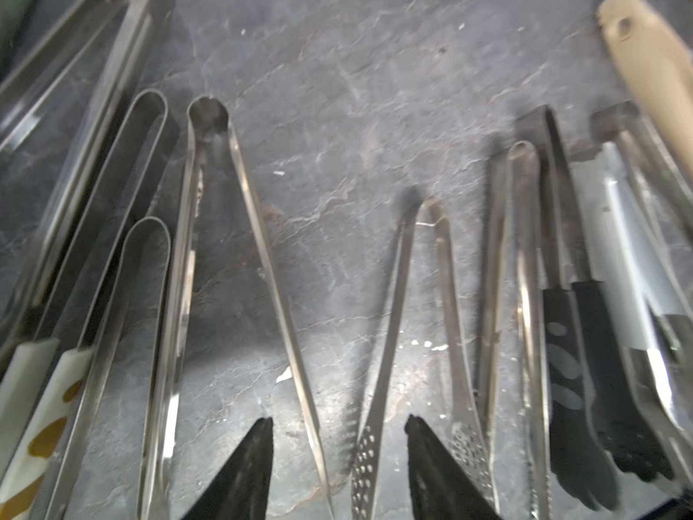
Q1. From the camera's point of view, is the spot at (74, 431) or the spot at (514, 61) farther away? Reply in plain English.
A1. the spot at (514, 61)

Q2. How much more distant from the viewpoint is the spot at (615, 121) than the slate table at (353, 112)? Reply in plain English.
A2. About 4.1 cm further away.

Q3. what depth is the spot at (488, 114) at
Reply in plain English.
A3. The depth is 19.7 cm.

